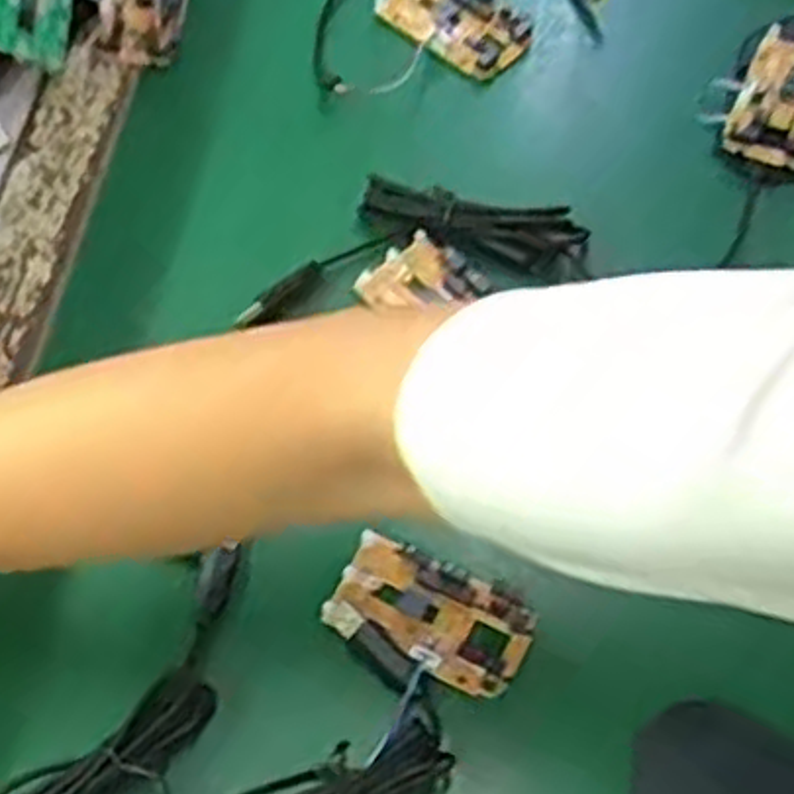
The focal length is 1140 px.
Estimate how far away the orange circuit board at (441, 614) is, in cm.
45.5
